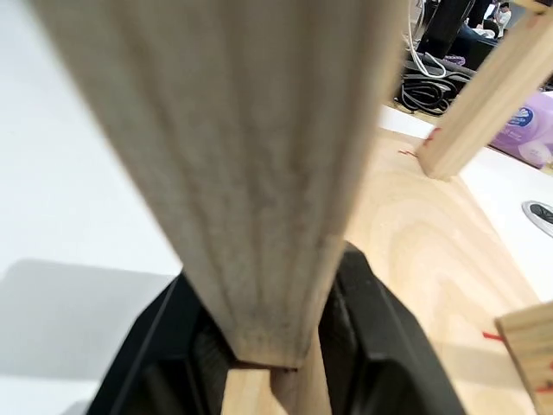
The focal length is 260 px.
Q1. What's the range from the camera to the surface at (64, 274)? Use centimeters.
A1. Around 10.4 cm.

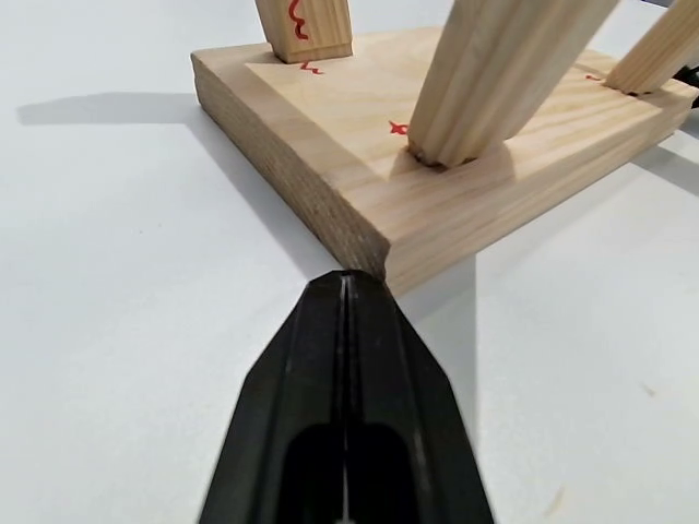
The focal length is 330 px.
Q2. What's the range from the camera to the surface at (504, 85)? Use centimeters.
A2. Around 8.4 cm.

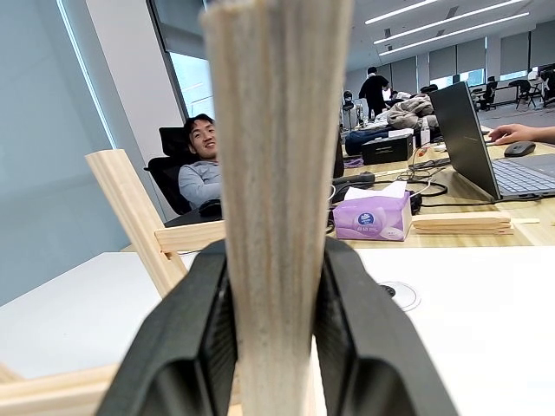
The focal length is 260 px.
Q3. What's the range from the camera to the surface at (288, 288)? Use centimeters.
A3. Around 6.6 cm.

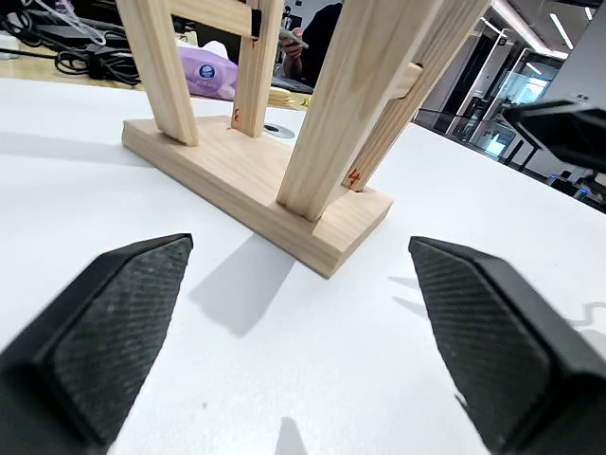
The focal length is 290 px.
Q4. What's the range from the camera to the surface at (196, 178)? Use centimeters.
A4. Around 24.5 cm.

